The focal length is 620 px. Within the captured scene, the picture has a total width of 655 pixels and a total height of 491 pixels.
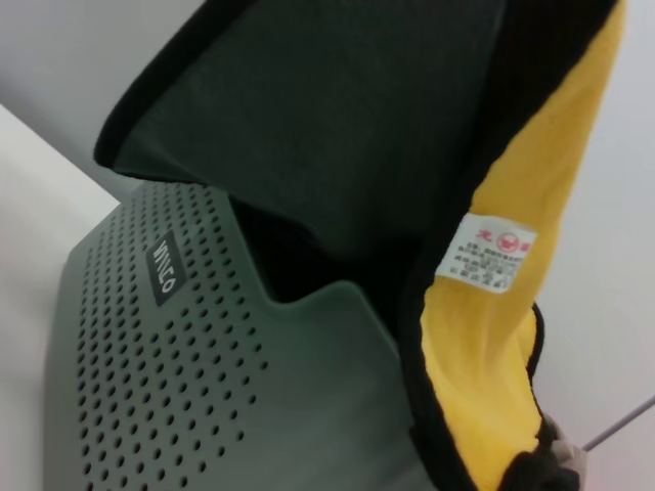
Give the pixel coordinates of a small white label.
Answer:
(486, 252)

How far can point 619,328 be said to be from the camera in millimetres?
464

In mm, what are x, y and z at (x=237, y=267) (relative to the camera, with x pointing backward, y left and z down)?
(-303, 47, 10)

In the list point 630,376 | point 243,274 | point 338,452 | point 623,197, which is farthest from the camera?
point 623,197

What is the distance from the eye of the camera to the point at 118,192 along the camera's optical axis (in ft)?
2.164

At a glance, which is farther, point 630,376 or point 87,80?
point 87,80

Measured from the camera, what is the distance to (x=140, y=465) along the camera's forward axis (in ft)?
0.915

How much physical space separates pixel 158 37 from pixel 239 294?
0.392 meters

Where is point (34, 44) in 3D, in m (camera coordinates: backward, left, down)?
(-0.571, 0.274, -0.186)

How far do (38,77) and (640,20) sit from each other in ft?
1.932

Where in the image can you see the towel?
(338,134)

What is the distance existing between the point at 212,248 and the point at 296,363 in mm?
104

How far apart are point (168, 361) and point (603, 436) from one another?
0.303 m

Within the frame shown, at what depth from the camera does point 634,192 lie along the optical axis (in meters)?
0.524

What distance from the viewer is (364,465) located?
0.723 ft

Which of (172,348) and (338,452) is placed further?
(172,348)

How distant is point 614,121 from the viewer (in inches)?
22.80

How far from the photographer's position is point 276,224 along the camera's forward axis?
31.1 centimetres

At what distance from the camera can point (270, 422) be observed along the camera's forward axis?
24.4cm
